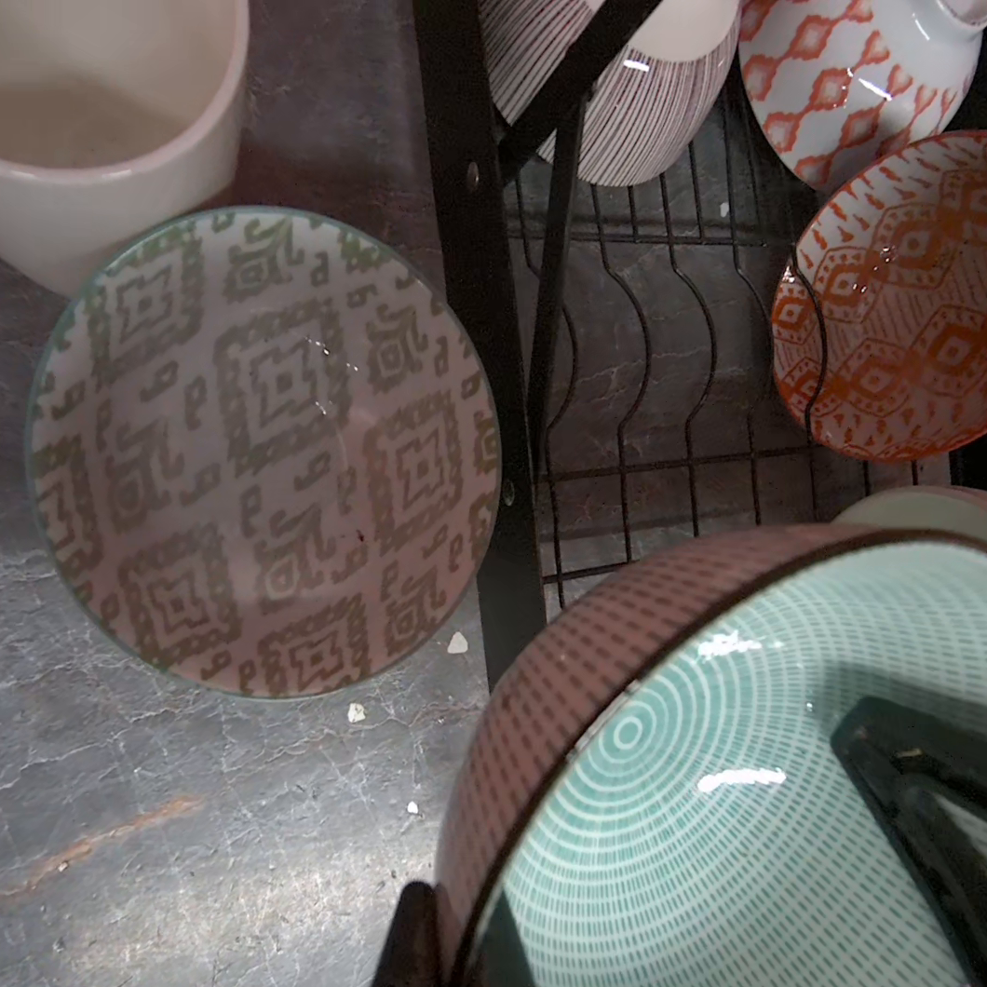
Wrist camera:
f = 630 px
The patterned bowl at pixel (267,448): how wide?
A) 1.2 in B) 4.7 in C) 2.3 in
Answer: B)
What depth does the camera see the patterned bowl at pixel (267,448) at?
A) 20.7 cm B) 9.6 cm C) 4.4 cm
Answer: A)
